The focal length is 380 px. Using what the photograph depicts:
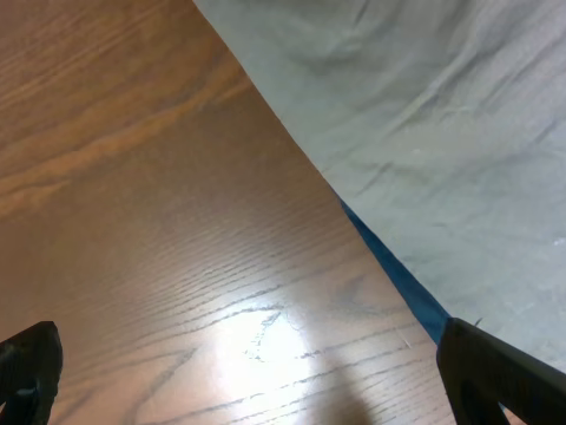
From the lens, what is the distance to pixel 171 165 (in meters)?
0.31

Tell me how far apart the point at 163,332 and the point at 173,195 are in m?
0.13

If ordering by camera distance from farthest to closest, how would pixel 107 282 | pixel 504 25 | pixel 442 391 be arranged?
pixel 442 391 > pixel 107 282 > pixel 504 25

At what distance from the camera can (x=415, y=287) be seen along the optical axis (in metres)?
0.34

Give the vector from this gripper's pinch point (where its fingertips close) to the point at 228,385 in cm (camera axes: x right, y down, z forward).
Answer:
(-4.1, 12.4, 25.3)

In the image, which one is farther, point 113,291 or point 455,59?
point 113,291

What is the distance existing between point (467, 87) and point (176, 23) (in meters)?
0.23

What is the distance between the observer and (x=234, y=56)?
0.983 feet

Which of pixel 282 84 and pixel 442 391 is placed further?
pixel 442 391

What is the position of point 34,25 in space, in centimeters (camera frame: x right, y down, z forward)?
(-20.2, -15.3, 29.1)

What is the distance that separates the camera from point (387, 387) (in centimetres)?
35.0

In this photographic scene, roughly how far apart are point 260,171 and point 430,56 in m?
0.16

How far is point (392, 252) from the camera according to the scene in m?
0.33

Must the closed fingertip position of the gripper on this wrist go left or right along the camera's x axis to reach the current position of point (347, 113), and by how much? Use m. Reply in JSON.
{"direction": "right", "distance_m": 0.059}

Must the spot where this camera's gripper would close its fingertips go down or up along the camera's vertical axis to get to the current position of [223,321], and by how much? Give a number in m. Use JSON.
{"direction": "down", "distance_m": 0.063}

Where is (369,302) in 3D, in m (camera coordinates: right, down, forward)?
(0.073, 0.077, 0.337)

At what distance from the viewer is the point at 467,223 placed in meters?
0.32

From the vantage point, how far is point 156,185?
0.32 metres

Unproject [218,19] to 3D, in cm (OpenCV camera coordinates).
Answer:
(-4.9, -14.7, 28.6)

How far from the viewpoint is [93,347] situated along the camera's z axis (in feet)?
1.11

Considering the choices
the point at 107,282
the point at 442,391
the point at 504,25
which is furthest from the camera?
the point at 442,391

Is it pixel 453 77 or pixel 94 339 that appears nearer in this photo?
pixel 453 77

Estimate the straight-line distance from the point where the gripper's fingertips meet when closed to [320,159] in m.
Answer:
0.23

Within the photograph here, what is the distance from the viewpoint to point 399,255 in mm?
328

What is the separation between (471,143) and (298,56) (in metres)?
0.15

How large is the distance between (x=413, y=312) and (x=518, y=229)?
106 millimetres

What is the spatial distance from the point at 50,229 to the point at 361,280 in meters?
0.28
